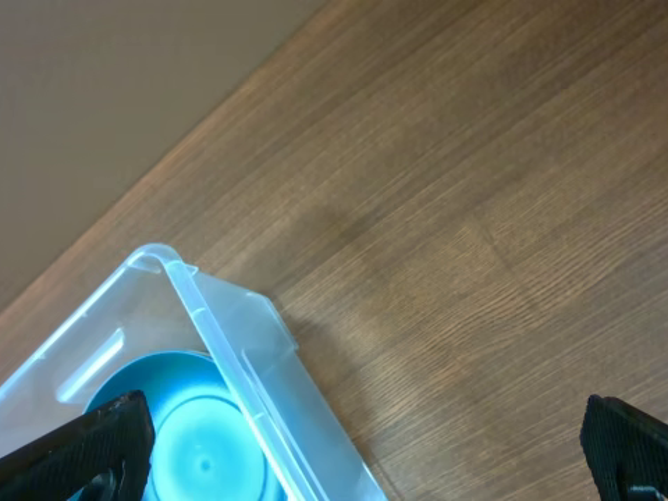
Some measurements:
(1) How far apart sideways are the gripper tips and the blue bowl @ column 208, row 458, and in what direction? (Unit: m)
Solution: 0.146 m left
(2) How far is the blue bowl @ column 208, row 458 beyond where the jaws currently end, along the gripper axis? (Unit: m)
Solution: 0.199 m
